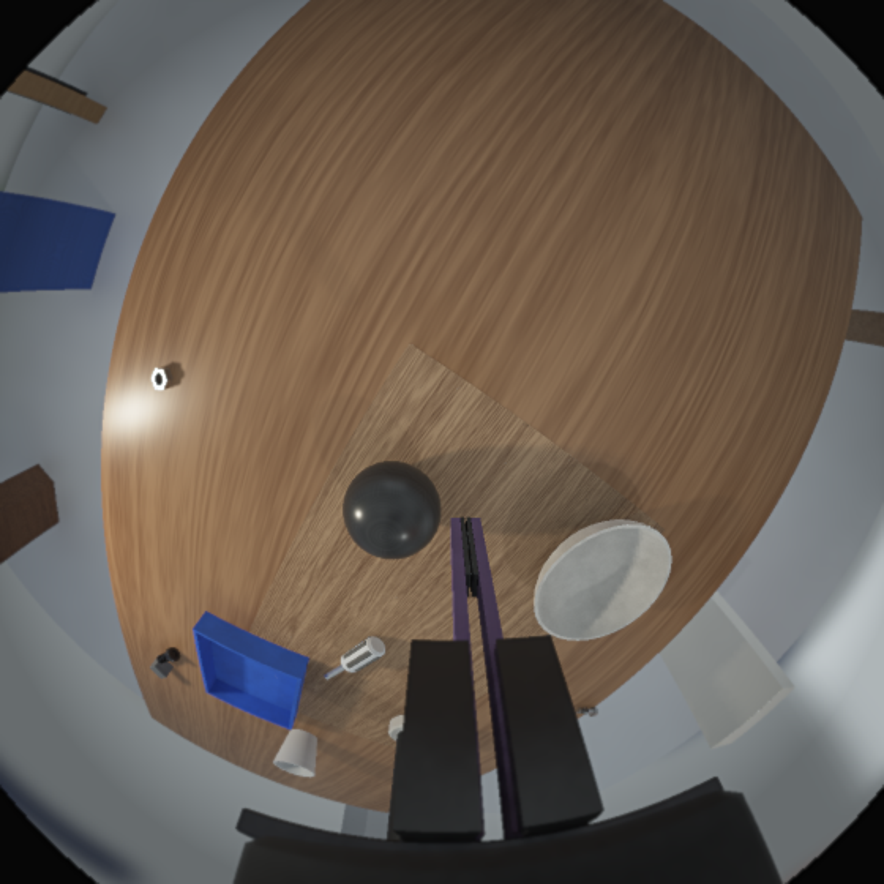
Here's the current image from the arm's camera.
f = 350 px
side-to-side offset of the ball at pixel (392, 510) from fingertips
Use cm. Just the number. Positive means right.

-4.1

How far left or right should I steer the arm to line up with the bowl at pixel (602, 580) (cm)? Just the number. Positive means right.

15.0

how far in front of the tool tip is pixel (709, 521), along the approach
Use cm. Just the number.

12.4

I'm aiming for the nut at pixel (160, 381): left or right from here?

left

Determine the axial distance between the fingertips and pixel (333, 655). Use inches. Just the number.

5.1

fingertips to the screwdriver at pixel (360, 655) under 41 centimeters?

yes

